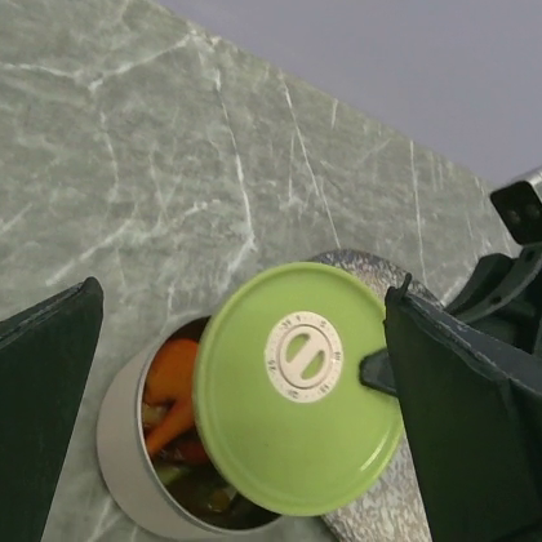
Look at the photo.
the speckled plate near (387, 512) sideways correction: Right by 3.9 in
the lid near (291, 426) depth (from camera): 9.1 in
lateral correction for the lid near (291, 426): Right by 0.8 in
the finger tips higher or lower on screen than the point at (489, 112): Lower
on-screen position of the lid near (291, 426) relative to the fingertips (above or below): Below
